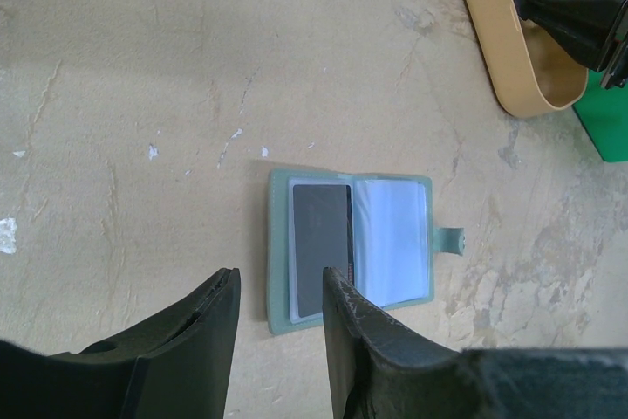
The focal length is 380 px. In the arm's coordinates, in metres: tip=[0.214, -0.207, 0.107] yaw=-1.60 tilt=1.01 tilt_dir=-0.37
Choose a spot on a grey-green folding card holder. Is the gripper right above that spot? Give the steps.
Grey-green folding card holder: pixel (349, 220)
Spot straight below the gripper: (212, 265)
Error right in the picture ≈ 0.095 m
Error up in the picture ≈ 0.031 m
Picture right, in the arm's axes = (cos(yaw), sin(yaw)) = (cos(-1.60), sin(-1.60)) = (-0.029, -1.000)
Picture up, in the arm's axes = (-sin(yaw), cos(yaw)) = (1.000, -0.029)
Move = error right * picture right + error up * picture up = 0.095 * (-0.029, -1.000) + 0.031 * (1.000, -0.029) = (0.028, -0.096) m
Goal = tip + move = (0.214, -0.207) + (0.028, -0.096) = (0.242, -0.303) m
Length of the move = sqrt(0.028^2 + (-0.096)^2) = 0.100 m
Lined up (within 0.02 m)? 0.100 >= 0.02, so no
